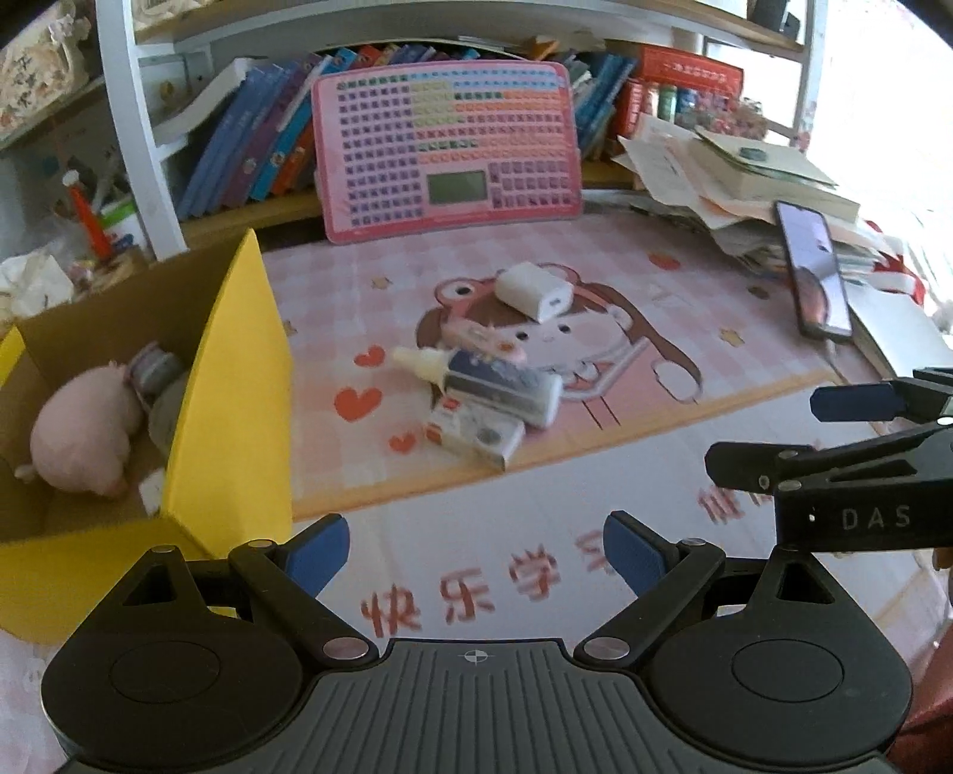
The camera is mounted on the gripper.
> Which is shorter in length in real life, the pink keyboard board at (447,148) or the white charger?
the white charger
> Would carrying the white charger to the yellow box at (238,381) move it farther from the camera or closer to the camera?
closer
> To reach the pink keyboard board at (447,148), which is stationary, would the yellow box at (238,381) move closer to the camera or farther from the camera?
farther
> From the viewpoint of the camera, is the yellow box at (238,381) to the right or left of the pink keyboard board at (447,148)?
left
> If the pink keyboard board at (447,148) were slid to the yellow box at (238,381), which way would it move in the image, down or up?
down
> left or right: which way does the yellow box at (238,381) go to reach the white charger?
right
